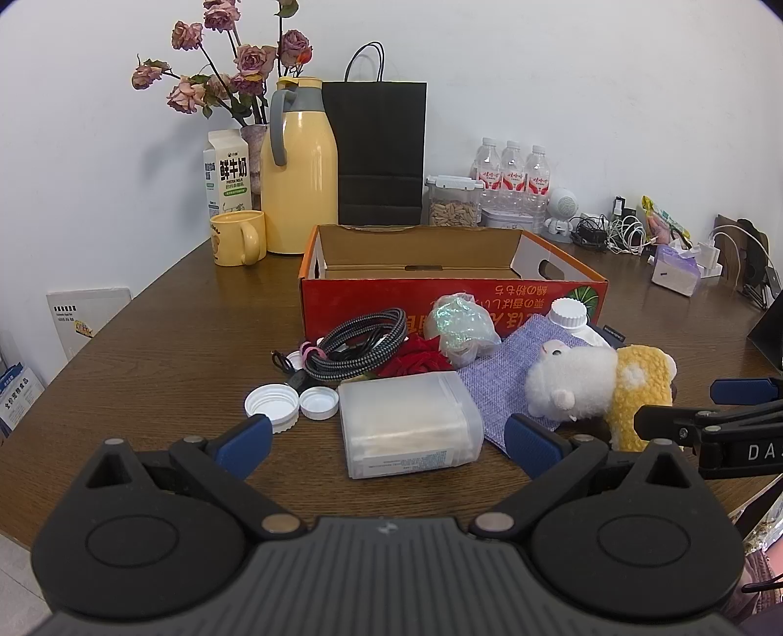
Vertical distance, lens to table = 0.188 metres.
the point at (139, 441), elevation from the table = 0.000 metres.
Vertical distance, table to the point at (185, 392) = 0.000 metres.
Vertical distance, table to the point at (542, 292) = 0.058 metres.
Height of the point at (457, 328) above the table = 0.047 metres.
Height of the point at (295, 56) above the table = 0.356 metres.
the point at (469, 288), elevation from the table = 0.061 metres.
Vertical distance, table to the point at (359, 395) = 0.041 metres.
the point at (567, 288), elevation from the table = 0.061 metres.
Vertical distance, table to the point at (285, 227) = 0.050 metres.
